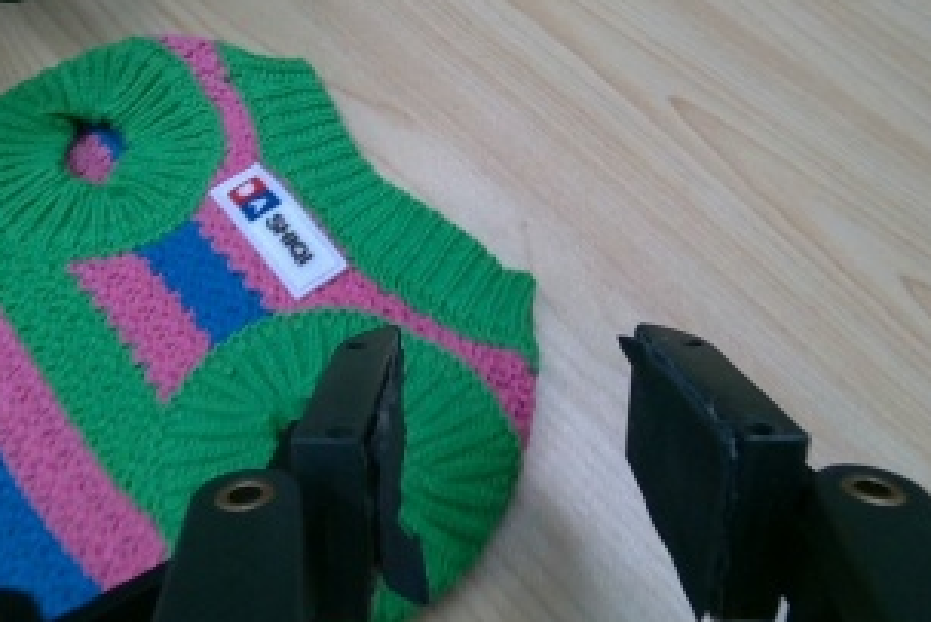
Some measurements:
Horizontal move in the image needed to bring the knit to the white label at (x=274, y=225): right.
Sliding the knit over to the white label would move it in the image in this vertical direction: up.
